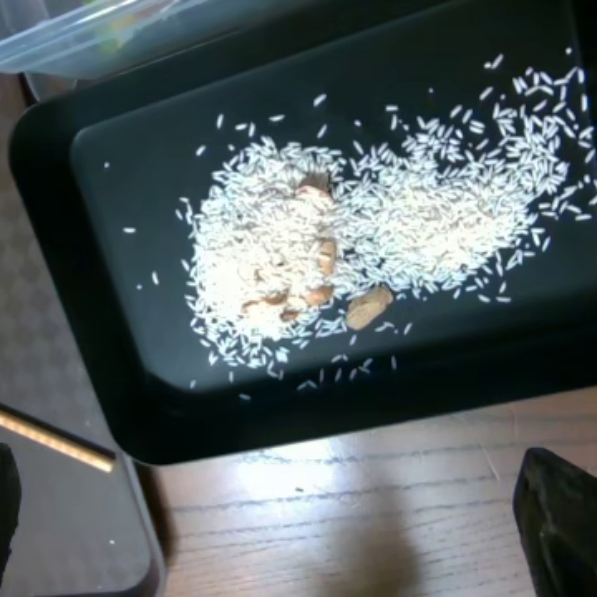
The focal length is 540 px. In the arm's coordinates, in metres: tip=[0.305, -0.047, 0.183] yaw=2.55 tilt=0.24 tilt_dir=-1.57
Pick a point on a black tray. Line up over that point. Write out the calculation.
Black tray: at (591, 329)
Where the gripper would land: (313, 282)
Error right in the picture ≈ 0.137 m
Error up in the picture ≈ -0.020 m
Picture right, in the arm's axes = (cos(yaw), sin(yaw)) = (cos(2.55), sin(2.55)) = (-0.830, 0.558)
Picture up, in the arm's axes = (-sin(yaw), cos(yaw)) = (-0.558, -0.830)
Move = error right × picture right + error up × picture up = 0.137 × (-0.830, 0.558) + (-0.020) × (-0.558, -0.830) = (-0.103, 0.093) m
Target = tip + move = (0.305, -0.047) + (-0.103, 0.093) = (0.202, 0.046) m
Distance to move = √((-0.103)² + 0.093²) = 0.139 m
Lined up before moving (within 0.02 m)? 0.139 ≥ 0.02, so no
